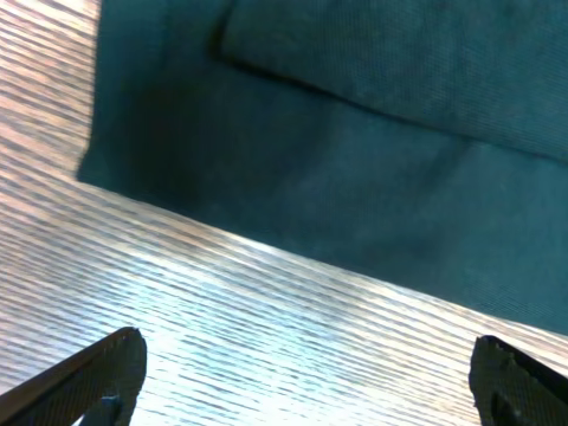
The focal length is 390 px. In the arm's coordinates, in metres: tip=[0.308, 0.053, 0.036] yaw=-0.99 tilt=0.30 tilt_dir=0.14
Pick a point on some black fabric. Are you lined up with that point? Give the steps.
Black fabric: pixel (432, 141)
Spot straight below the gripper: (292, 282)
Offset right in the image ≈ 0.051 m
Offset up in the image ≈ 0.052 m
Image right, in the arm's axes = (cos(yaw), sin(yaw)) = (cos(-0.99), sin(-0.99)) = (0.549, -0.836)
Image up, in the arm's axes = (-sin(yaw), cos(yaw)) = (0.836, 0.549)
Move = offset right × image right + offset up × image up = 0.051 × (0.549, -0.836) + 0.052 × (0.836, 0.549) = (0.071, -0.014) m
Target = tip + move = (0.308, 0.053) + (0.071, -0.014) = (0.379, 0.039) m
Length of the move = √(0.071² + (-0.014)²) = 0.072 m
Lined up (within 0.02 m)? 0.072 ≥ 0.02, so no
